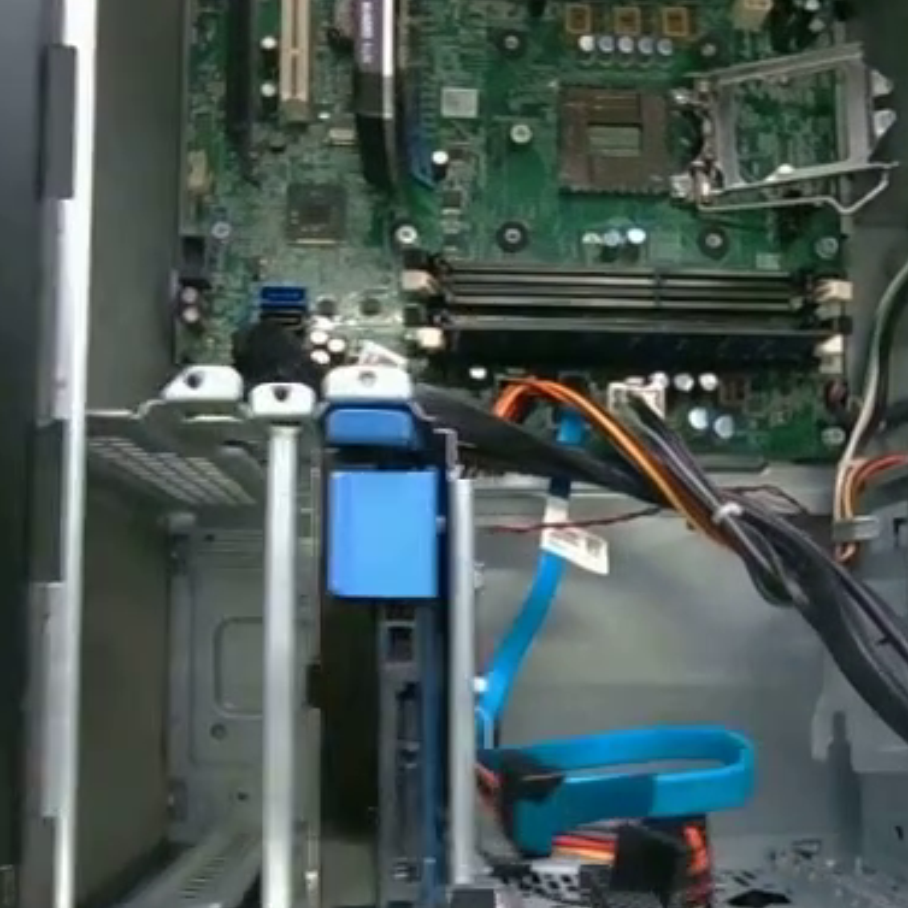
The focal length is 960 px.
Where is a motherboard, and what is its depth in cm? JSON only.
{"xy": [470, 177], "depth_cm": 35.0}
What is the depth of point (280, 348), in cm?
28.6
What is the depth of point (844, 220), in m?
0.367
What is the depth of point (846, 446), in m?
0.352
